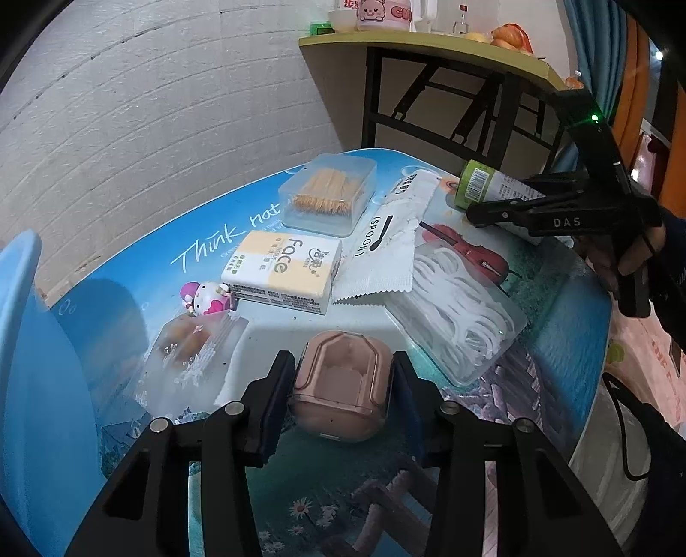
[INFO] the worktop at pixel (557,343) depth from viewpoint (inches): 5.2
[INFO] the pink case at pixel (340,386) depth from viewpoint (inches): 3.7
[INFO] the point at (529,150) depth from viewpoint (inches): 36.6
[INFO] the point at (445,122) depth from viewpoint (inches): 22.0
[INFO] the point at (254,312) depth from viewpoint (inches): 6.0
